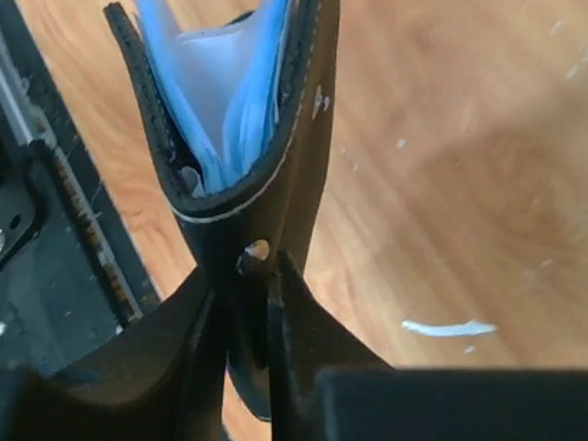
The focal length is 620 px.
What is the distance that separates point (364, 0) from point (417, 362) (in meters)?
0.15

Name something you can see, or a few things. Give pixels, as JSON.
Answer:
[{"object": "card holder", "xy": [305, 130]}]

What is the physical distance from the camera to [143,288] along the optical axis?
0.32 metres

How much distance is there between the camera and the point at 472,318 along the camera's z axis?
8.96 inches

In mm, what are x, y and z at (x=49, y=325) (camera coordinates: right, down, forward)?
(-135, 58, 342)

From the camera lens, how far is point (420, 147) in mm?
242

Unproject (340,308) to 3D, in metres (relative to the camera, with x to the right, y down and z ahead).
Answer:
(0.018, 0.035, 0.254)

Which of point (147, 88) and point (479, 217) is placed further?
point (479, 217)

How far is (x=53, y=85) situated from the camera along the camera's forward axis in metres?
0.37

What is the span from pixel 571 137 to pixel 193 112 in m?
0.16

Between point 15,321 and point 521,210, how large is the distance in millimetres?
283

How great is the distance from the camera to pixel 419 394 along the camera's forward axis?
0.03m

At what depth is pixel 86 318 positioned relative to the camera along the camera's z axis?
0.33 meters

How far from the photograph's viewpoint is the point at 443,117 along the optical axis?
0.781 ft

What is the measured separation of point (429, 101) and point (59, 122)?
227 millimetres

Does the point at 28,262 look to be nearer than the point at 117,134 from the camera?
No

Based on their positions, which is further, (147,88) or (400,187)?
(400,187)

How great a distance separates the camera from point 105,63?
33.9cm
